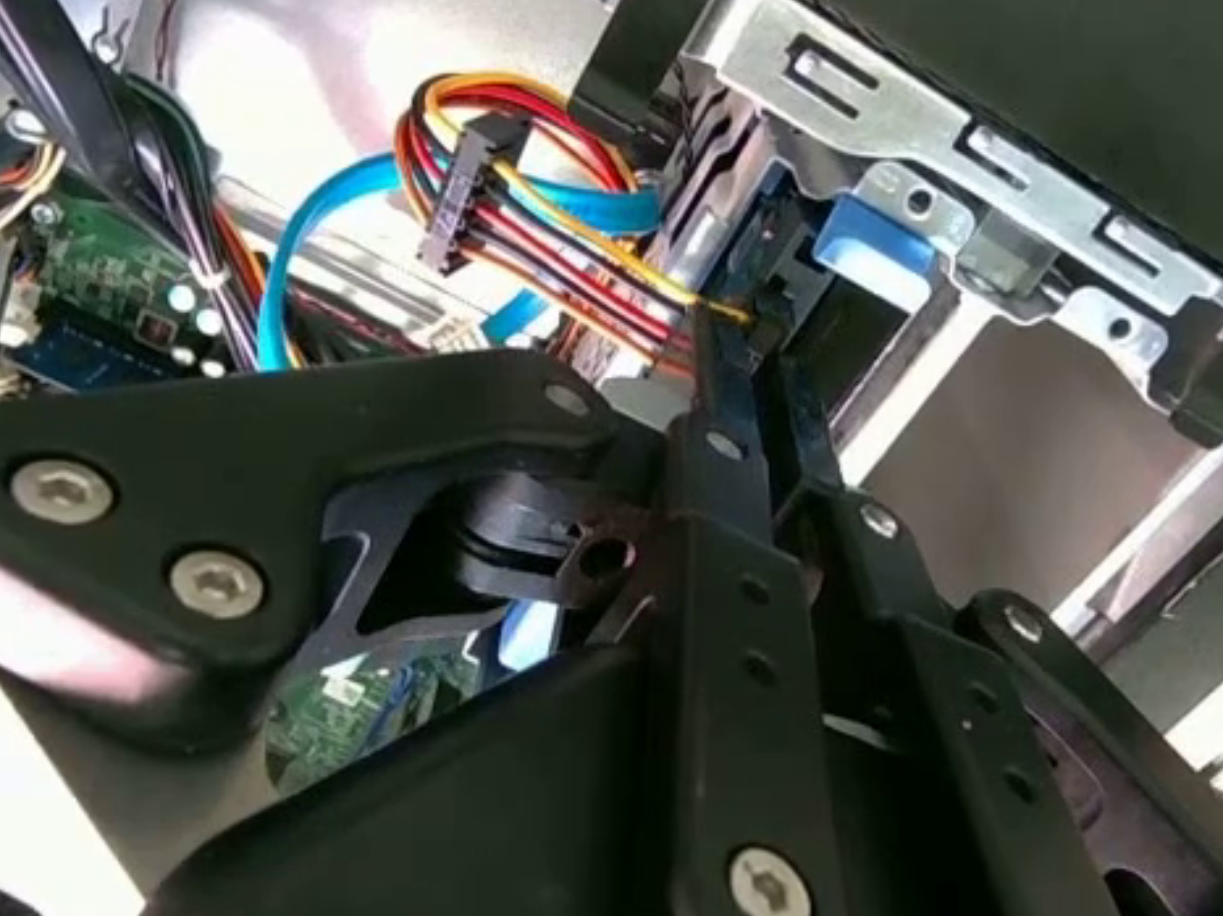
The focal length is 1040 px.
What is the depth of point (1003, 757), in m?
0.09
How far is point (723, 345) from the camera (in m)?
0.14
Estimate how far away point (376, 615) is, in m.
0.10
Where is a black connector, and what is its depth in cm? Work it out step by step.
Position in the image: (497, 135)
Edges: (446, 272), (502, 113)
Size in pixels = √((502 − 446)² + (272 − 113)²) = 169 px
Real size ≈ 2.5 cm
Depth = focal length × real size / size in pixels = 1040 × 2.5 / 169 = 15.4 cm
